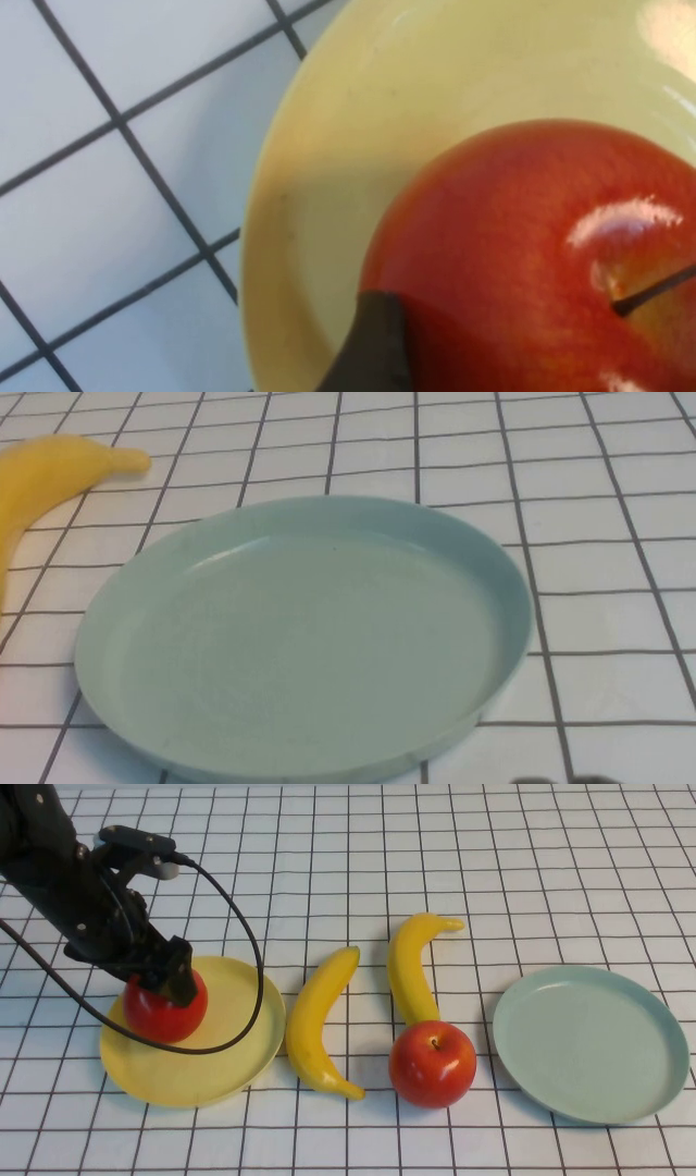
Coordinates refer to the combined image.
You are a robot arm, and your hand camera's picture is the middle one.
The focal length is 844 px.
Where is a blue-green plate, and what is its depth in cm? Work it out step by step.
Location: (306, 648)
Edges: (79, 686), (531, 604)
Size in the image = √((531 − 79)² + (686 − 604)²) = 459 px
True size ≈ 18.8 cm
Depth = focal length × true size / size in the image = 844 × 18.8 / 459 = 34.6 cm
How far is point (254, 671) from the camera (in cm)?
35.9
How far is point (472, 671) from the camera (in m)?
0.34
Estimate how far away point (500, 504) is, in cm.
43.8
